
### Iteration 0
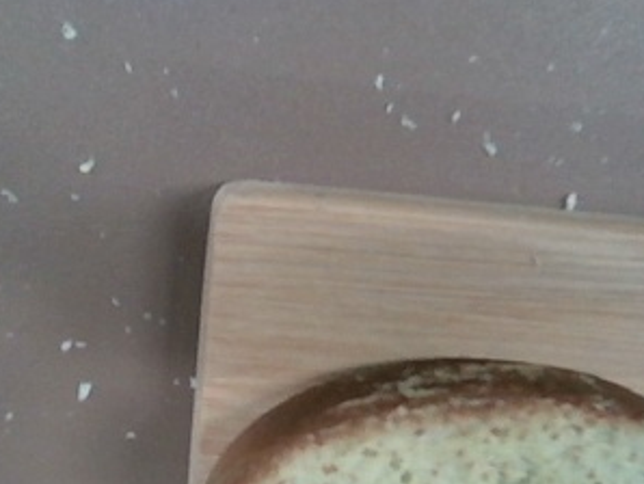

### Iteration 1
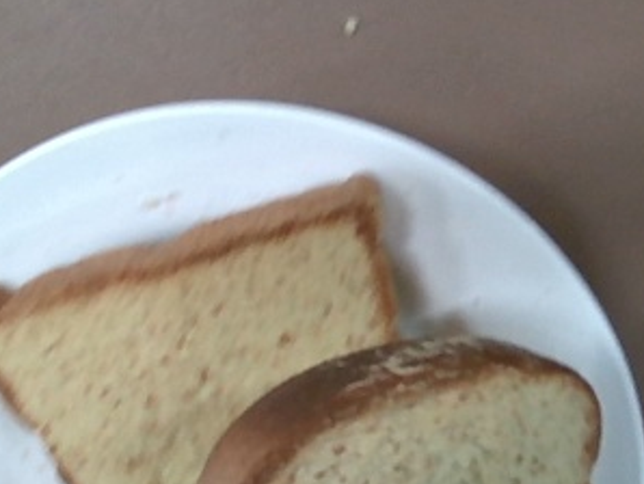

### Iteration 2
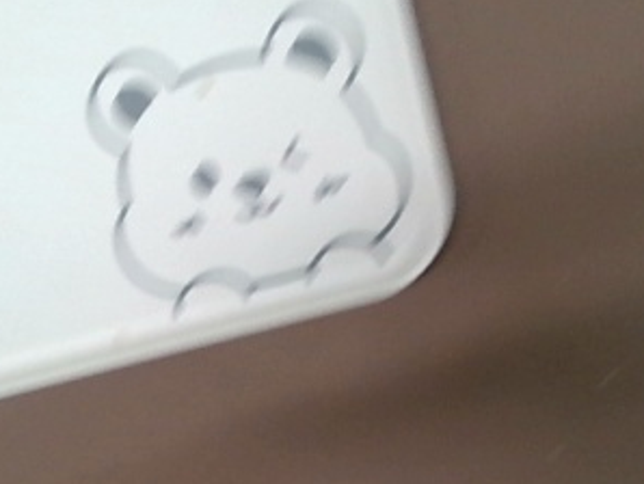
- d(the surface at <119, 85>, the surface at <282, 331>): 4.5 in
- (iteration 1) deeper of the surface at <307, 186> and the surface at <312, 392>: the surface at <307, 186>
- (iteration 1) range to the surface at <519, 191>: 9.5 in
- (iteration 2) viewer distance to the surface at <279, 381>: 13.5 in
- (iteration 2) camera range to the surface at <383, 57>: 12.7 in
